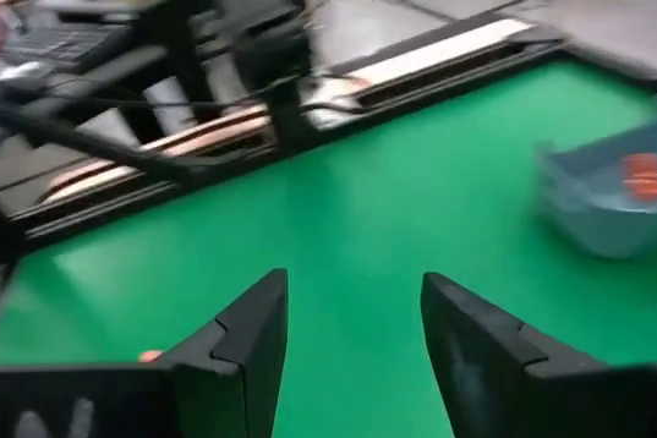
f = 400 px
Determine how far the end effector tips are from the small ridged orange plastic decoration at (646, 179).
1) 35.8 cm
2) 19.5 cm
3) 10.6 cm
1)
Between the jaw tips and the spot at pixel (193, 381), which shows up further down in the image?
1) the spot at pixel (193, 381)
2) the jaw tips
1)
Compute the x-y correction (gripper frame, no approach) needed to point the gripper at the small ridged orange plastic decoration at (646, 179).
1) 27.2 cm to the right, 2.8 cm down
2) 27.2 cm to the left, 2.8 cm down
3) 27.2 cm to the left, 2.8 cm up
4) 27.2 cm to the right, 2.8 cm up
1)
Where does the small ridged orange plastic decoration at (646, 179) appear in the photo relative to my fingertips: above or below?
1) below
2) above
2)
